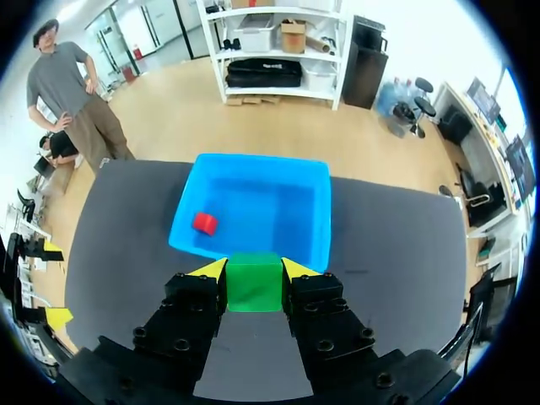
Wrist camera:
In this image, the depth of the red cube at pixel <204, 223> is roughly 28.4 cm.
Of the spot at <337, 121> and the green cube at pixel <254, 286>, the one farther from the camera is the spot at <337, 121>.
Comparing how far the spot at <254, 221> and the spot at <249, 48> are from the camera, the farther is the spot at <249, 48>.
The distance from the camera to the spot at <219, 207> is 32.8 cm.
